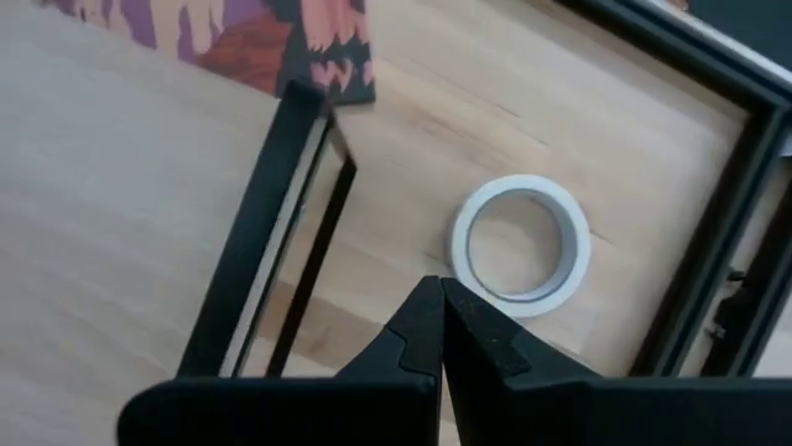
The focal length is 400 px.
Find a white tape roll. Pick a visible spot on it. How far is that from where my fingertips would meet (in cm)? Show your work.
Where the fingertips would meet: at (441, 292), depth ≈ 10.9 cm
White tape roll: at (529, 304), depth ≈ 28.9 cm
Ahead = object depth − fingertip depth = 28.9 − 10.9 = 18.0 cm
Right of the fingertips ≈ 8.1 cm
Down from the fingertips ≈ 3.9 cm
Straight-line distance = √(ahead² + right² + down²) = √(18.0² + 8.1² + 3.9²) = 20.1 cm
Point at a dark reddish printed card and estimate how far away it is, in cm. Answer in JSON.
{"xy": [265, 42], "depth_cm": 27.7}
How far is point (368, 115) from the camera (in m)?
0.291
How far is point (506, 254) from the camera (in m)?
0.304
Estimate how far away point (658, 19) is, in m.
0.302
